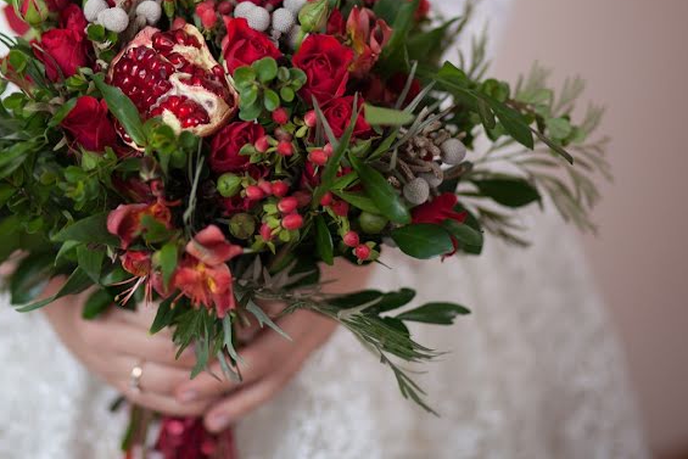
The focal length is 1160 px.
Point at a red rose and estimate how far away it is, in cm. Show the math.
Position in the image: (323, 67)
Opposite edges: (320, 33), (323, 105)
Size in the image = sqrt((323 - 320)^2 + (105 - 33)^2) = 72 px
True size ≈ 4.2 cm
Depth = focal length * true size / size in the image = 1160 * 4.2 / 72 = 67.7 cm
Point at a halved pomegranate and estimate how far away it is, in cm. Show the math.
Position in the image: (175, 79)
Opposite edges: (123, 49), (231, 115)
Size in the image = sqrt((231 - 123)^2 + (115 - 49)^2) = 127 px
True size ≈ 7.3 cm
Depth = focal length * true size / size in the image = 1160 * 7.3 / 127 = 66.7 cm
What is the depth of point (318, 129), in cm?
66.4
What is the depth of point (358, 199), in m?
0.661
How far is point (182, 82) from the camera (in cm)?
66.4
